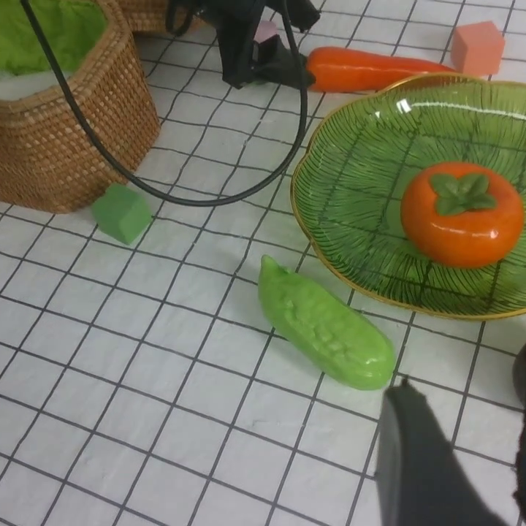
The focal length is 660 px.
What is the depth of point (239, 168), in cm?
62.4
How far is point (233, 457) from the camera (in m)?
0.464
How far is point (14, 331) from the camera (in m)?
0.558
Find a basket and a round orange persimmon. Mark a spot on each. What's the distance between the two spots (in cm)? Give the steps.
Basket: at (26, 161), depth ≈ 56.5 cm
Round orange persimmon: at (461, 201), depth ≈ 48.8 cm
Gap in the image plane ≈ 34.4 cm
Depth gap = 56.5 - 48.8 = 7.7 cm
Total distance = sqrt(gap in the image plane^2 + depth gap^2) = sqrt(34.4^2 + 7.7^2) = 35.3 cm
